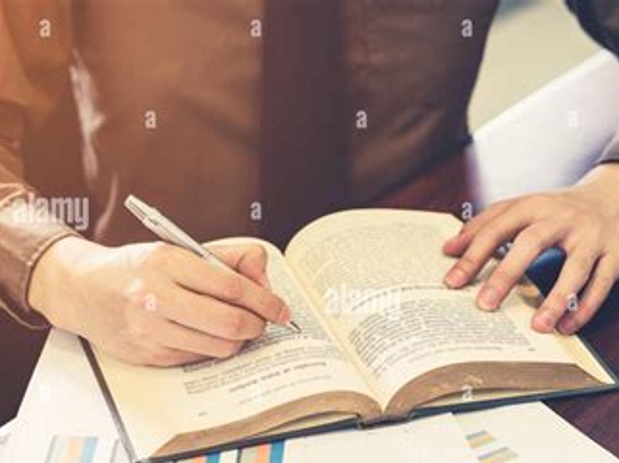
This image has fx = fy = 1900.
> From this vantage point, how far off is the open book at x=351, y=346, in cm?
It's about 114.1cm away.
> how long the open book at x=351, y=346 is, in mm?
Approximately 282mm.
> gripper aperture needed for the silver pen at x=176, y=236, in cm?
It measures about 1.1cm.
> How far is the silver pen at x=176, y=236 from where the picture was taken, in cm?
It's 112.6cm away.
